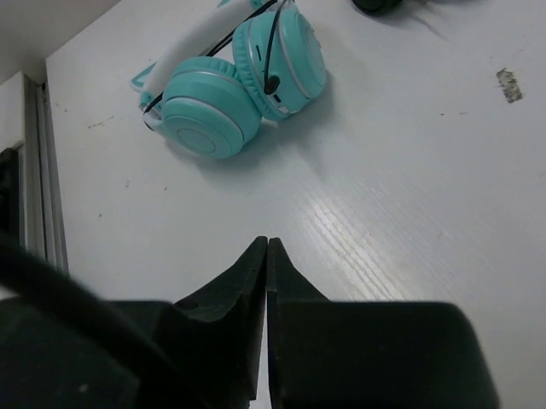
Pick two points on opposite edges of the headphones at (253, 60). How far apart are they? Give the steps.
True size ≈ 15.1 cm
Endpoints: (159, 133), (306, 21)
Size in pixels = √((306 - 159)² + (133 - 21)²) = 185 px
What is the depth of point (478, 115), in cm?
23.1
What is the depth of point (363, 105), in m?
0.271
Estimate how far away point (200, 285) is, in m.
0.253
